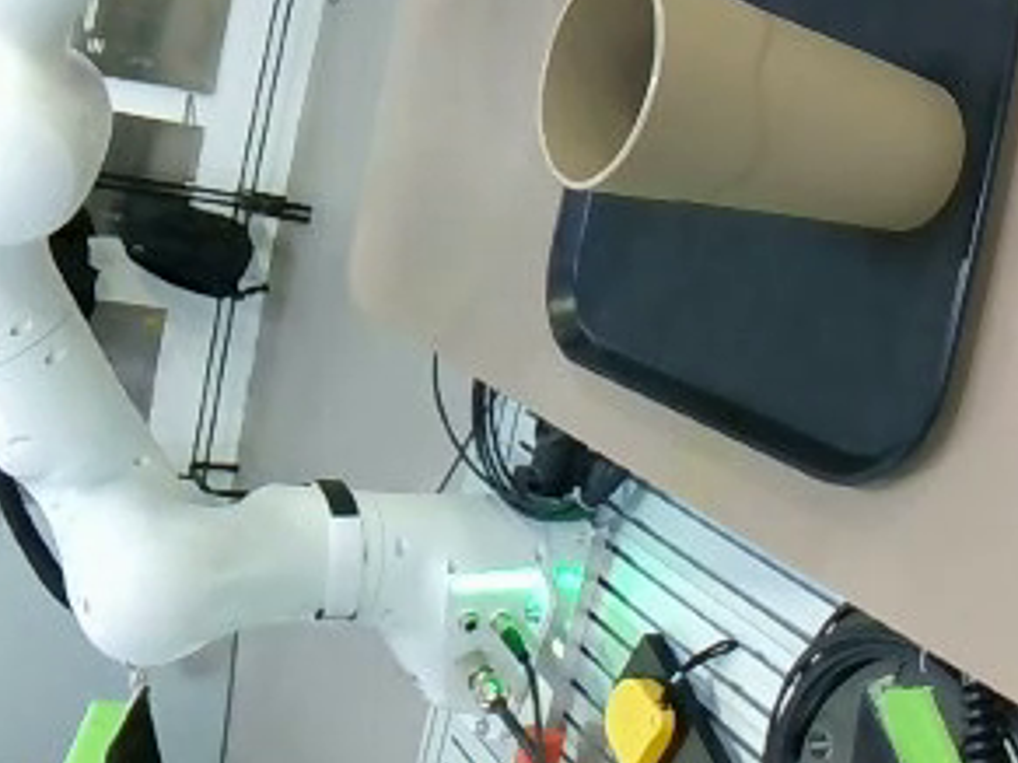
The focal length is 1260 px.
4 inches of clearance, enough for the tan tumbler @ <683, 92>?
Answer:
Yes.
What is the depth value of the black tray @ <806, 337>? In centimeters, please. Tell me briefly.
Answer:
From the viewpoint of this photo, the black tray @ <806, 337> is 57.0 centimeters away.
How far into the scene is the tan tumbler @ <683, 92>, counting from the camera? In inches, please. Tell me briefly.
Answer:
The tan tumbler @ <683, 92> lies at roughly 16.3 inches from the camera.
